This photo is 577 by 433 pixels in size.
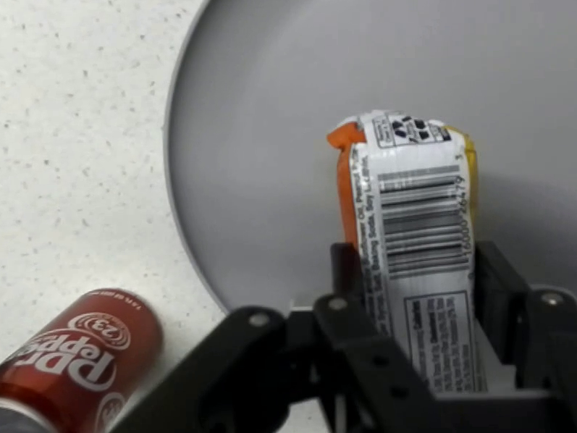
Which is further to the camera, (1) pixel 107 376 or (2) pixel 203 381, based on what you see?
(1) pixel 107 376

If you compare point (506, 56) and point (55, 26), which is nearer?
point (506, 56)

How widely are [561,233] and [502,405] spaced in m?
0.20

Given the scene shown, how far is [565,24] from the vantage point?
0.23 meters

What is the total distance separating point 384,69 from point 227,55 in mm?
75

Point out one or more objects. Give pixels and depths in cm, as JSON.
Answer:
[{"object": "red Dr Pepper can", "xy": [74, 363], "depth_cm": 24.0}, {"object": "wrapped snack bar", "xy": [412, 182], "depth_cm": 15.8}]

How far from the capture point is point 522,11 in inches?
9.29

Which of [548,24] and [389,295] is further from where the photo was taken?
[548,24]

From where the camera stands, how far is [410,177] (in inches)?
6.22

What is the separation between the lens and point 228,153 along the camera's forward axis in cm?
27.2

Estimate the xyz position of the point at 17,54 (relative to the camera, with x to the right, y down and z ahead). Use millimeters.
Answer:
(-137, -82, 278)

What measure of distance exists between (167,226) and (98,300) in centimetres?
5.4

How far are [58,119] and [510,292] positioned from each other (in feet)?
0.80

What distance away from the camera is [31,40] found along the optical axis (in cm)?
27.5

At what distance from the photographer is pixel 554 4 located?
0.765ft

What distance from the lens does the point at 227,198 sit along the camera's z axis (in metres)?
0.28

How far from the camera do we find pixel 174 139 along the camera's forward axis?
26.3 cm

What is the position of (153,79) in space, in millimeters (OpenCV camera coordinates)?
(-68, -69, 272)
